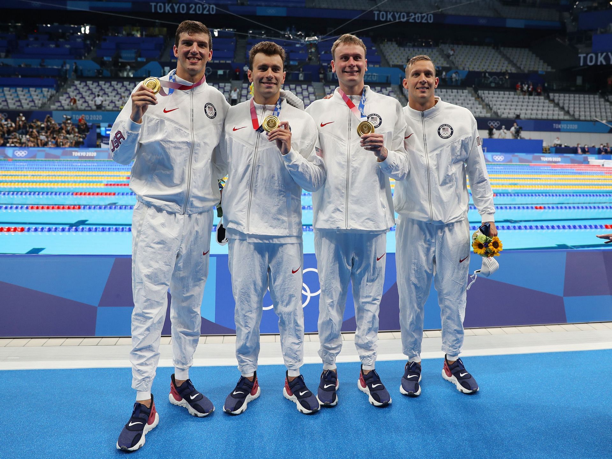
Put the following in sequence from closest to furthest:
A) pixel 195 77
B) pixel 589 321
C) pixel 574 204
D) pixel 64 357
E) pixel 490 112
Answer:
pixel 195 77
pixel 64 357
pixel 589 321
pixel 574 204
pixel 490 112

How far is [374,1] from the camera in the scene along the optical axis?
28.1 m

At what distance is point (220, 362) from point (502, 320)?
2.32 m

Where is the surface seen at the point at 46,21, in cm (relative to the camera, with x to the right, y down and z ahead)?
(-1492, -1194, 2658)

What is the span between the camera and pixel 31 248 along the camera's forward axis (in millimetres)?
5738

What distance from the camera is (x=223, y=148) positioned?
2.65 metres

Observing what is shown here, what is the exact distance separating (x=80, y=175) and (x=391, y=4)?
23.2 metres

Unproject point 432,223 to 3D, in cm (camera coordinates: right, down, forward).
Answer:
(78, -4, 284)

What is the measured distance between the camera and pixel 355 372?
10.4 ft

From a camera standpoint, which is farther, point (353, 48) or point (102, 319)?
point (102, 319)

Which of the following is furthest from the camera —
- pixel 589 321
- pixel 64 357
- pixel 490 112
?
pixel 490 112

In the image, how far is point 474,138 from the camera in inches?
115

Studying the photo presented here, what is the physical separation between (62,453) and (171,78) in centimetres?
196

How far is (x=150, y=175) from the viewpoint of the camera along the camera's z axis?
98.3 inches

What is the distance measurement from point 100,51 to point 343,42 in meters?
26.1

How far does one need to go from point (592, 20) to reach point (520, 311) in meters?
28.9

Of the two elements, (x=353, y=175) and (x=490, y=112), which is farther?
(x=490, y=112)

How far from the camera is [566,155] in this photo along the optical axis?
15.2 meters

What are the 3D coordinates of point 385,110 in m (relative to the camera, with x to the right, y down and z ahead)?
(0.47, -0.70, 2.71)

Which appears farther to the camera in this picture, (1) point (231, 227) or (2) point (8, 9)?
(2) point (8, 9)

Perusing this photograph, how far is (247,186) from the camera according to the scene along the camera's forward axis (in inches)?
101

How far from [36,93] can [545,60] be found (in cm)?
2877

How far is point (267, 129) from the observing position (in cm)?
232
